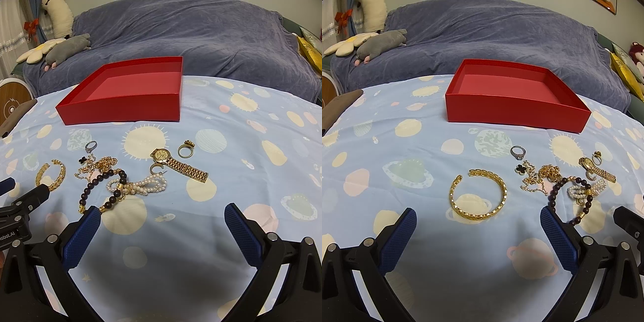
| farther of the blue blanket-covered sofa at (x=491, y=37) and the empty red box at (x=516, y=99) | the blue blanket-covered sofa |
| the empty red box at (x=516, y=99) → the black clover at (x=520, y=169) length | 9.8 cm |
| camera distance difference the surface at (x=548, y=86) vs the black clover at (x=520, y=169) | 18.0 cm |
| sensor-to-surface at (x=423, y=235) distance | 12.3 cm |
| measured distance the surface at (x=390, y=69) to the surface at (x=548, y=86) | 83.7 cm |
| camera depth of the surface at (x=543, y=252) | 11.9 cm |
